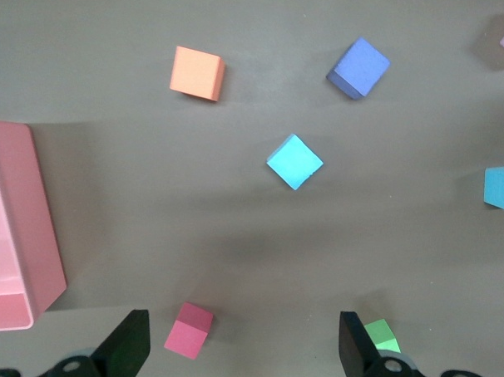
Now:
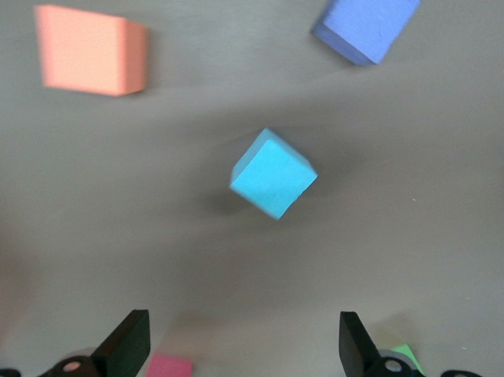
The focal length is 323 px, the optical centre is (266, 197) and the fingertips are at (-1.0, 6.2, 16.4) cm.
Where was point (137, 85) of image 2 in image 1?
[217, 97]
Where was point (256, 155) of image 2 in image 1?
[285, 145]
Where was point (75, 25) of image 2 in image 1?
[192, 57]
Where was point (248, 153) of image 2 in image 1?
[280, 146]
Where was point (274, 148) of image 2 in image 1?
[297, 141]
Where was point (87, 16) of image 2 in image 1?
[200, 53]
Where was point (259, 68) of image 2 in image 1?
[292, 95]
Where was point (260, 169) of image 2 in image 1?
[287, 153]
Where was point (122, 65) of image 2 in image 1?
[214, 82]
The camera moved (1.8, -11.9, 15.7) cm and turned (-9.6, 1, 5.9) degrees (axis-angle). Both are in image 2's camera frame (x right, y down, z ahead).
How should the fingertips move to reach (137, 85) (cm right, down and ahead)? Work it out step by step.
Match in image 1: (217, 97)
Lens distortion: small
Corrected for the turn = (217, 97) rotated by (9.6, -1, -5.9) degrees = (194, 40)
Parallax in x = 194 − 137 = 57 px
Pixels from centre = 194 − 266 = -72 px
Depth = (focal length × move right − pixels from centre × move ahead) / parallax = (323 × 1.8 − (-72) × 15.7) / 57 = (581.4 − (-1130.4)) / 57 = 1711.8 / 57 = 30.0 cm
Right of the camera = (x − centre x) × depth / focal length = (137 − 266) × 30.0 / 323 = -12.0 cm
Down from the camera = (y − centre y) × depth / focal length = (85 − 197) × 30.0 / 323 = -10.4 cm
From the fingertips = (right, down, depth) − fingertips = (-12.0, -10.4, 30.0) − (-1.0, 6.2, 16.4) = (-11.0, -16.6, 13.6) cm
Between the fingers? no
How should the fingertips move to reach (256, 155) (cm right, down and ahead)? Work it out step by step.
Match in image 1: (285, 145)
Lens distortion: small
Corrected for the turn = (285, 145) rotated by (9.6, -1, -5.9) degrees = (271, 86)
Parallax in y = 86 − 155 = -69 px
Pixels from centre = 86 − 197 = -111 px
Depth = (focal length × move down − pixels from centre × move ahead) / parallax = (323 × (-11.9) − (-111) × 15.7) / (-69) = (-3843.7 − (-1742.7)) / (-69) = -2101 / (-69) = 30.4 cm
Right of the camera = (x − centre x) × depth / focal length = (256 − 266) × 30.4 / 323 = -0.9 cm
Down from the camera = (y − centre y) × depth / focal length = (155 − 197) × 30.4 / 323 = -4.0 cm
From the fingertips = (right, down, depth) − fingertips = (-0.9, -4.0, 30.4) − (-1.0, 6.2, 16.4) = (0.1, -10.2, 14.0) cm
Between the fingers? no
